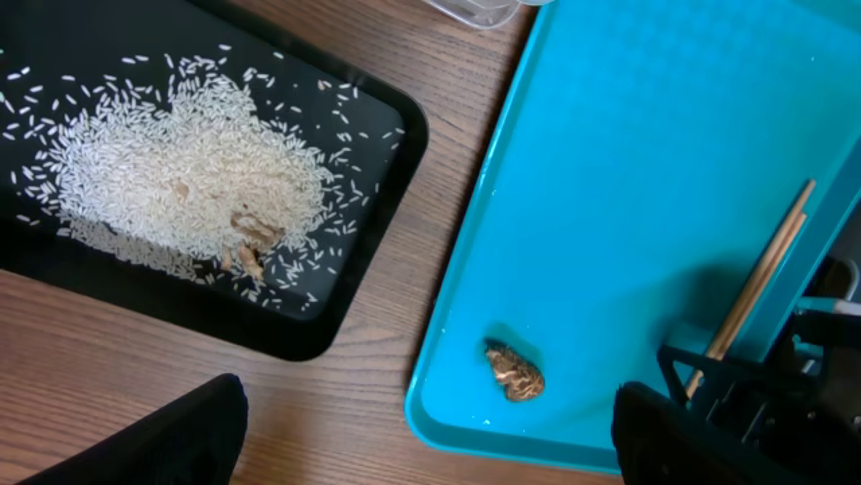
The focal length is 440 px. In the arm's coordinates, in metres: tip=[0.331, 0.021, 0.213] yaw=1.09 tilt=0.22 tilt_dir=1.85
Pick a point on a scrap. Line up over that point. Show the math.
Scrap: at (513, 373)
Where the gripper would land: (379, 200)
Error right in the picture ≈ 0.094 m
Error up in the picture ≈ -0.131 m
Picture right, in the arm's axes = (cos(yaw), sin(yaw)) = (cos(1.09), sin(1.09)) = (0.462, 0.887)
Picture up, in the arm's axes = (-sin(yaw), cos(yaw)) = (-0.887, 0.462)
Move = error right * picture right + error up * picture up = 0.094 * (0.462, 0.887) + (-0.131) * (-0.887, 0.462) = (0.160, 0.023) m
Target = tip + move = (0.331, 0.021) + (0.160, 0.023) = (0.491, 0.044) m
Distance to move = sqrt(0.160^2 + 0.023^2) = 0.162 m
Already lined up (within 0.02 m)? 0.162 >= 0.02, so no
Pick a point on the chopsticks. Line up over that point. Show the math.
Chopsticks: at (760, 282)
Where the gripper would land: (379, 200)
Error right in the picture ≈ 0.318 m
Error up in the picture ≈ -0.078 m
Picture right, in the arm's axes = (cos(yaw), sin(yaw)) = (cos(1.09), sin(1.09)) = (0.462, 0.887)
Picture up, in the arm's axes = (-sin(yaw), cos(yaw)) = (-0.887, 0.462)
Move = error right * picture right + error up * picture up = 0.318 * (0.462, 0.887) + (-0.078) * (-0.887, 0.462) = (0.216, 0.246) m
Target = tip + move = (0.331, 0.021) + (0.216, 0.246) = (0.547, 0.267) m
Distance to move = sqrt(0.216^2 + 0.246^2) = 0.327 m
Already lined up (within 0.02 m)? 0.327 >= 0.02, so no
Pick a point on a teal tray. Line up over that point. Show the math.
Teal tray: at (632, 160)
Where the gripper would land: (379, 200)
Error right in the picture ≈ 0.185 m
Error up in the picture ≈ 0.024 m
Picture right, in the arm's axes = (cos(yaw), sin(yaw)) = (cos(1.09), sin(1.09)) = (0.462, 0.887)
Picture up, in the arm's axes = (-sin(yaw), cos(yaw)) = (-0.887, 0.462)
Move = error right * picture right + error up * picture up = 0.185 * (0.462, 0.887) + 0.024 * (-0.887, 0.462) = (0.064, 0.175) m
Target = tip + move = (0.331, 0.021) + (0.064, 0.175) = (0.395, 0.196) m
Distance to move = sqrt(0.064^2 + 0.175^2) = 0.186 m
Already lined up (within 0.02 m)? 0.186 >= 0.02, so no
